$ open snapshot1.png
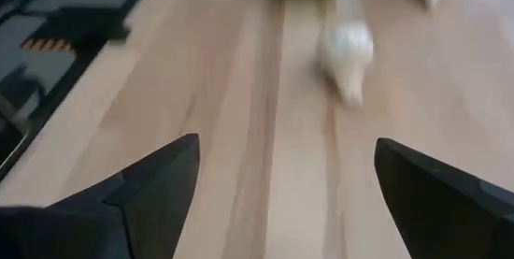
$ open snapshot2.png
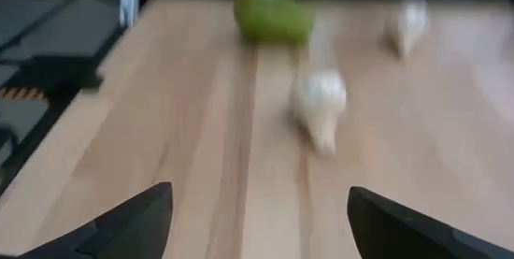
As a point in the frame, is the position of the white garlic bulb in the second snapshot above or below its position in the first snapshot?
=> Below.
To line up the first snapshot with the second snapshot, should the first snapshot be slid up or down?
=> Down.
